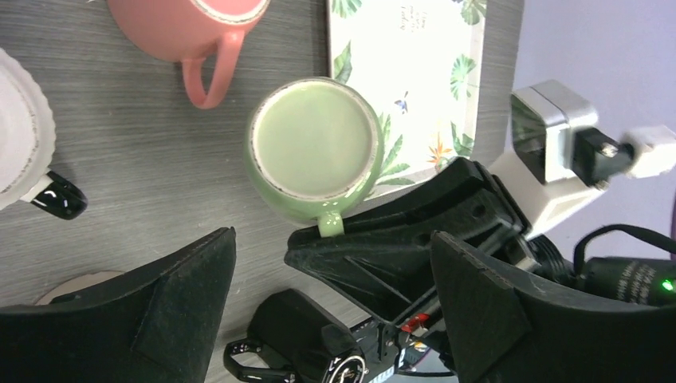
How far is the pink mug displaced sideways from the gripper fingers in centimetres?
left 8.9
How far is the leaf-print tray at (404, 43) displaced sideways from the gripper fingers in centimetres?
right 8.6
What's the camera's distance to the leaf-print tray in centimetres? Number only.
43.0
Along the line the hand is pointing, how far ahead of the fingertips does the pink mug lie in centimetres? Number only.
12.1
